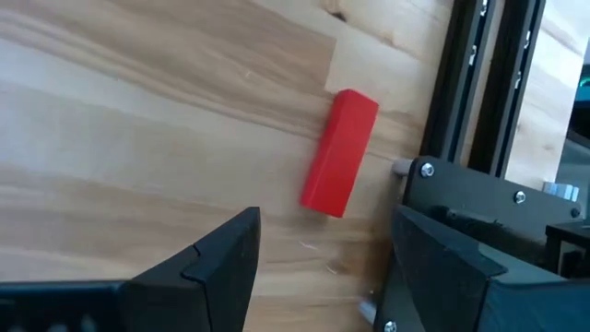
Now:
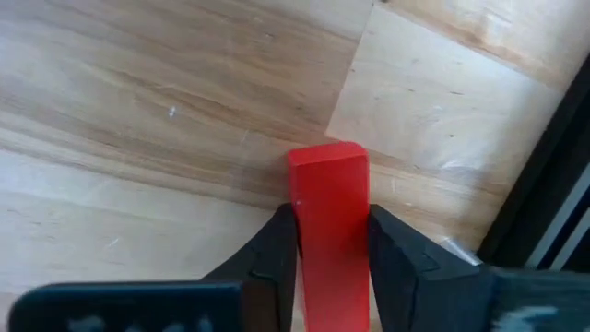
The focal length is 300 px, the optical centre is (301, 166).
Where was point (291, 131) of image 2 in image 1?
[307, 87]
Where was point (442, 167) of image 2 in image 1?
[387, 111]
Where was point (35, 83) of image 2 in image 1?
[180, 57]
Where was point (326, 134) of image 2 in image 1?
[325, 88]
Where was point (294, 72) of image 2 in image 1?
[306, 55]
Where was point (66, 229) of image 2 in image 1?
[184, 146]
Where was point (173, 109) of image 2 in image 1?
[247, 73]
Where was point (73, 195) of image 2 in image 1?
[190, 123]
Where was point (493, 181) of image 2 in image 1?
[415, 120]
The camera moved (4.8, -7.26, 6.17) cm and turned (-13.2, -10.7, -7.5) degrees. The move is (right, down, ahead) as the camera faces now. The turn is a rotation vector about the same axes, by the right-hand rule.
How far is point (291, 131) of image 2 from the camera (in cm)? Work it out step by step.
Same point in image 1: (307, 87)
Lens distortion: small
Without the rotation = (307, 87) rotated by (13.2, 10.7, 7.5) degrees = (384, 9)
Shift in y = 9 − 131 = -122 px
Pixels from centre = 9 − 166 = -157 px
Depth = (focal length × move down − pixels from centre × move ahead) / shift = (300 × (-7.26) − (-157) × 6.17) / (-122) = (-2178 − (-968.69)) / (-122) = -1209.31 / (-122) = 9.9 cm
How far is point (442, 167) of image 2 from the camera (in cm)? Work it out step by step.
Same point in image 1: (387, 111)
Lens distortion: small
Without the rotation = (387, 111) rotated by (13.2, 10.7, 7.5) degrees = (474, 45)
Shift in y = 45 − 167 = -122 px
Pixels from centre = 45 − 166 = -121 px
Depth = (focal length × move down − pixels from centre × move ahead) / shift = (300 × (-7.26) − (-121) × 6.17) / (-122) = (-2178 − (-746.57)) / (-122) = -1431.43 / (-122) = 11.7 cm
